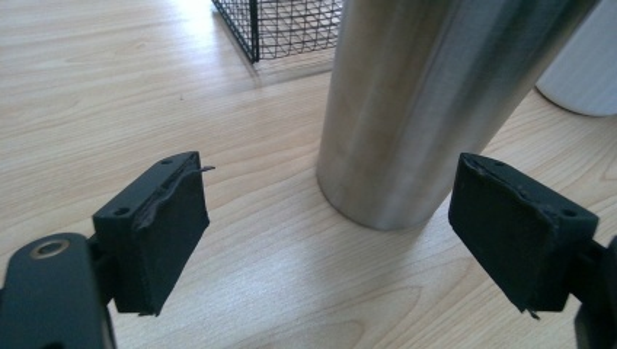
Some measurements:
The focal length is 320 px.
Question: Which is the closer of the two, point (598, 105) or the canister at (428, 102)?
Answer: the canister at (428, 102)

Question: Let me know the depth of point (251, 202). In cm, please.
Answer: approx. 20 cm

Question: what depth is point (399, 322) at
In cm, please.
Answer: approx. 16 cm

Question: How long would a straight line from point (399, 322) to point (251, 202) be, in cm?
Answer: approx. 11 cm

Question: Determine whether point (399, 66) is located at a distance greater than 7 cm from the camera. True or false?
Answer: true

